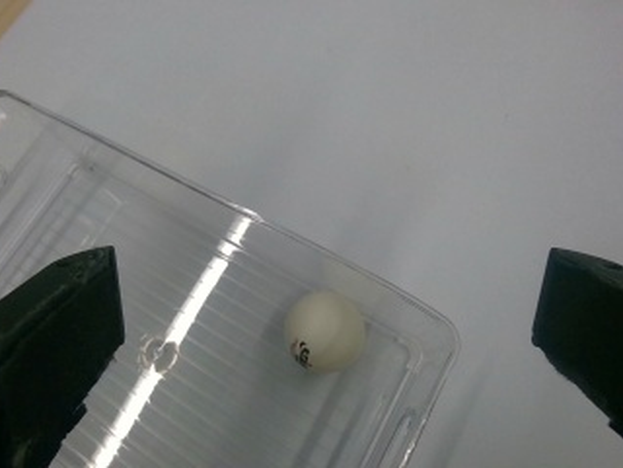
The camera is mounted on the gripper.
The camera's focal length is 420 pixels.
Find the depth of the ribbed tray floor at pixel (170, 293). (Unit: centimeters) It's roughly 25.3 centimeters from the lens.
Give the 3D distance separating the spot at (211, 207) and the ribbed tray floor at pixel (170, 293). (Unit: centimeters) That's roughly 5.9 centimeters.
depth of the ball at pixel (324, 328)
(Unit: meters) 0.199 meters.
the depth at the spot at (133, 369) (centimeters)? It's 24.0 centimeters away.
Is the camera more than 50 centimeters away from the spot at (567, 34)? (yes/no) No
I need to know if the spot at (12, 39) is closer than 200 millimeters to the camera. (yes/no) No
